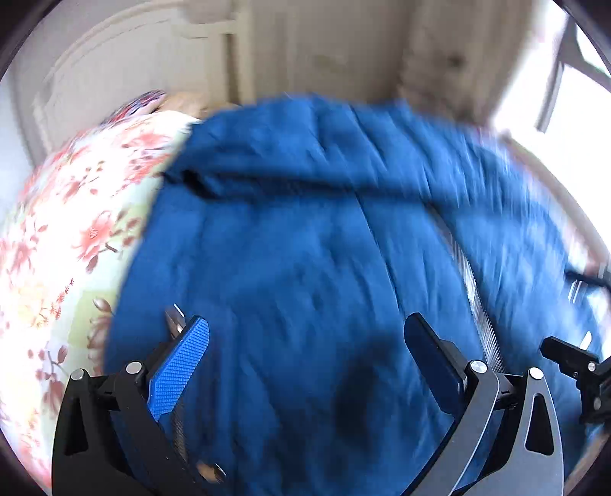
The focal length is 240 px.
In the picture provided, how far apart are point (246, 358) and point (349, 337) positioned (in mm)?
56

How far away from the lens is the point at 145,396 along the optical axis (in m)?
0.051

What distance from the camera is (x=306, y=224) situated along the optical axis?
0.537 ft

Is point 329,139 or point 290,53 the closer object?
point 329,139

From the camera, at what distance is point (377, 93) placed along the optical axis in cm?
93.2

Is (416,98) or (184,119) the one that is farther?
(416,98)

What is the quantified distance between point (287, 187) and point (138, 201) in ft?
0.572

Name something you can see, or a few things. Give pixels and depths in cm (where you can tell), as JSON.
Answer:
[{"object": "bright window", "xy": [565, 99]}, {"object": "large blue padded jacket", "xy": [305, 236], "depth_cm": 15.6}, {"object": "patterned pillow", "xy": [144, 102], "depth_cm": 60.1}, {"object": "floral bedsheet", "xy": [57, 236]}]

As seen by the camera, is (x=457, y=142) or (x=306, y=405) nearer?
(x=306, y=405)

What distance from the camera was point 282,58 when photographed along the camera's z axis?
77.8cm

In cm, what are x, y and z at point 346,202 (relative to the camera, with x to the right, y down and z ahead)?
(3.1, -3.9, 18.3)

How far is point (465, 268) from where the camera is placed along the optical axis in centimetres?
14.5

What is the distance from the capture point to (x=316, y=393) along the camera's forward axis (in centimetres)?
10.2

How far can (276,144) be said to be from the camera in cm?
19.0

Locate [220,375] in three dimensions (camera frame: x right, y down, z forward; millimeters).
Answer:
(-46, 65, 107)

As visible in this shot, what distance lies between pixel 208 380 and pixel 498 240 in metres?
0.246

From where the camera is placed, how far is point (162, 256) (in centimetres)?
14.7

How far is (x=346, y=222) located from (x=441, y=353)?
113 mm
